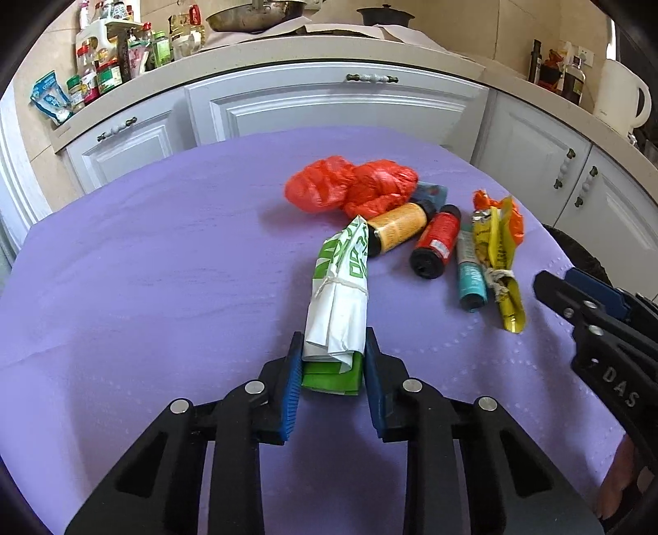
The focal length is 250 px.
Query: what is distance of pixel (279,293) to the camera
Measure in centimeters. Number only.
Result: 14.7
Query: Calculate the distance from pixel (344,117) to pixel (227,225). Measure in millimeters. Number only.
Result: 455
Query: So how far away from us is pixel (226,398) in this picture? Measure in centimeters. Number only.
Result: 6.7
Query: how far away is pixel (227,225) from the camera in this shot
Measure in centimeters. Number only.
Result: 18.9
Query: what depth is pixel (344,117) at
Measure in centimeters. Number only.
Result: 49.3
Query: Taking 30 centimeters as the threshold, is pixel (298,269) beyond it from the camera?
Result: No
